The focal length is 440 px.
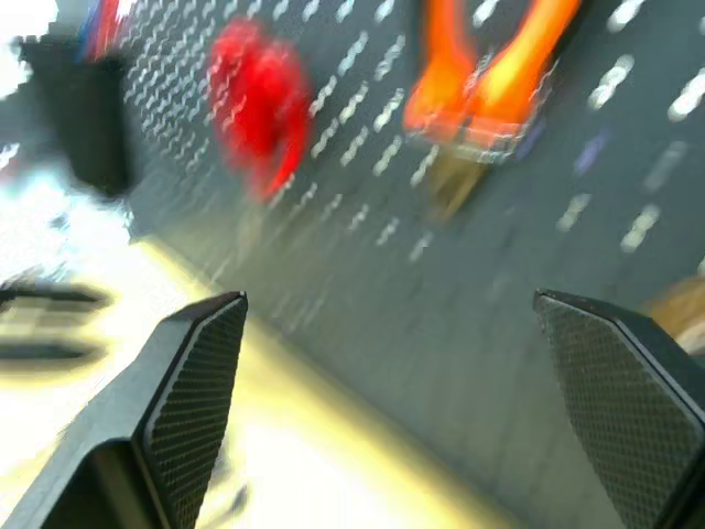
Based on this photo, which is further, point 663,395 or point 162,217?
point 162,217

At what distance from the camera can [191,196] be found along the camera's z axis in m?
0.432

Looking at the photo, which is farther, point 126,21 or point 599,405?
point 126,21

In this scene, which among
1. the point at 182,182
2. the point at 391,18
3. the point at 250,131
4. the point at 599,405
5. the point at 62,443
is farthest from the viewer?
the point at 182,182

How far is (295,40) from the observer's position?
9.88 inches

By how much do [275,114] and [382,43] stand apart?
0.246 ft

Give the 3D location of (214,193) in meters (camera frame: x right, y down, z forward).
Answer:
(-0.119, -0.063, 0.394)

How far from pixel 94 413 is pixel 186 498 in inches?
0.82

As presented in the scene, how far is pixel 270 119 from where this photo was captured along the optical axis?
25.2 cm

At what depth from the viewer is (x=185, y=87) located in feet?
1.181

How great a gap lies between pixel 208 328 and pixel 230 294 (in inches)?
0.84

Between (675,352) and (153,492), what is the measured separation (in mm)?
83

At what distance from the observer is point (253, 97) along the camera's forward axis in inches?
9.71

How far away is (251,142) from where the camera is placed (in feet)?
0.871

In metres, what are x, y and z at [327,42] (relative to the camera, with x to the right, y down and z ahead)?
(-0.010, -0.119, 0.234)

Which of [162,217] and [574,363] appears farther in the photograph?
[162,217]

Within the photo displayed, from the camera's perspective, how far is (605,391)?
0.077 metres

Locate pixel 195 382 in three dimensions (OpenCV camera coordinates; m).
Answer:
(-0.025, 0.020, 0.073)

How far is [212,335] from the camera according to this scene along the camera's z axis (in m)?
0.081

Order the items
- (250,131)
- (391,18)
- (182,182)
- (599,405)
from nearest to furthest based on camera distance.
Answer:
(599,405) → (391,18) → (250,131) → (182,182)

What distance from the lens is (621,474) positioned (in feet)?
0.238

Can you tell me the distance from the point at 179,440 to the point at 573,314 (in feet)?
0.253

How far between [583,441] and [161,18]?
0.397 meters
